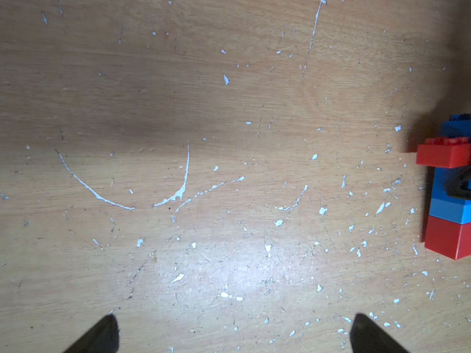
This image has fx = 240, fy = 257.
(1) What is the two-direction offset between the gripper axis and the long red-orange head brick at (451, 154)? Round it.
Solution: 21 cm to the right and 2 cm up to line up with the long red-orange head brick at (451, 154).
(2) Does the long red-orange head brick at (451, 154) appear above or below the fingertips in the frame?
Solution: The long red-orange head brick at (451, 154) appears above the fingertips in the frame.
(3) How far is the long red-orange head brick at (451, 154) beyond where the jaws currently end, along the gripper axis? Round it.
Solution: The long red-orange head brick at (451, 154): 15 cm.
